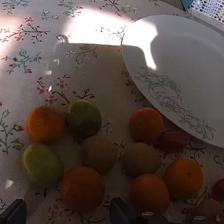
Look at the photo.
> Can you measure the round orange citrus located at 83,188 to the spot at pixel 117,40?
19.1 cm
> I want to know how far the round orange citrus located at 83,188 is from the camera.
14.9 cm
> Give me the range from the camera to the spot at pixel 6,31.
25.9 cm
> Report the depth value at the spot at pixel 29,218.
15.0 cm
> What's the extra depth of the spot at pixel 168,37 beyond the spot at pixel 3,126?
11.0 cm
